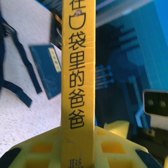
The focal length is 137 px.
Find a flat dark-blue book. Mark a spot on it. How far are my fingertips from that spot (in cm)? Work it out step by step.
Where the fingertips would meet: at (77, 133), depth ≈ 9.3 cm
Flat dark-blue book: at (46, 70), depth ≈ 46.7 cm
Ahead = object depth − fingertip depth = 46.7 − 9.3 = 37.4 cm
Right of the fingertips ≈ -10.2 cm
Down from the fingertips ≈ -8.1 cm
Straight-line distance = √(ahead² + right² + down²) = √(37.4² + (-10.2)² + (-8.1)²) = 39.6 cm
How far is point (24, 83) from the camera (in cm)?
38.4
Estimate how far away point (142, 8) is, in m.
0.665
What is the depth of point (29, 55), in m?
0.432
